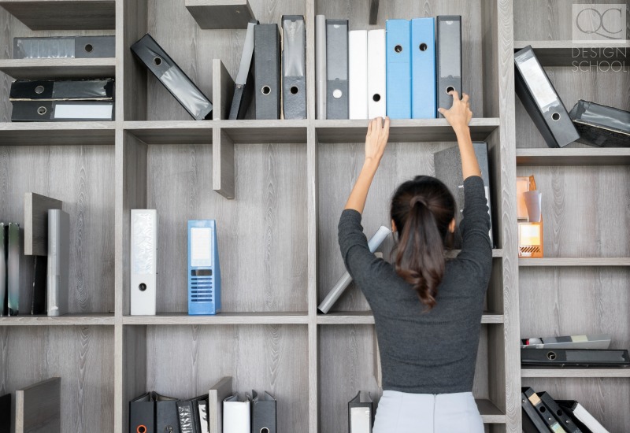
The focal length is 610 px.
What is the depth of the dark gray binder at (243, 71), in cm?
210.0
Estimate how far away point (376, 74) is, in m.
2.051
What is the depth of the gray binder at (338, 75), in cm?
204.7
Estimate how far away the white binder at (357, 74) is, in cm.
204.9
